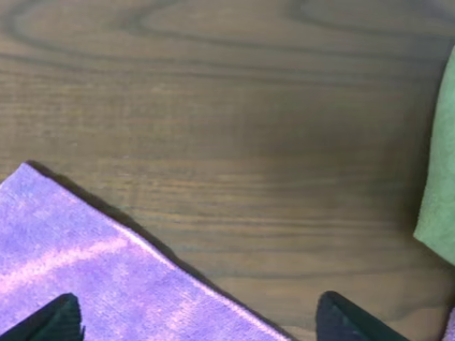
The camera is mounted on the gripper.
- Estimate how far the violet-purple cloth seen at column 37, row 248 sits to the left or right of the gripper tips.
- Left by 111 mm.
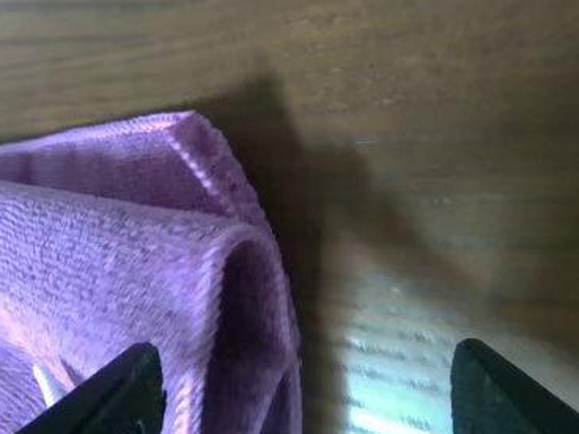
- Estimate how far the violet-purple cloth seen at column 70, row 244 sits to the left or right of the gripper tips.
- Left by 63 mm.
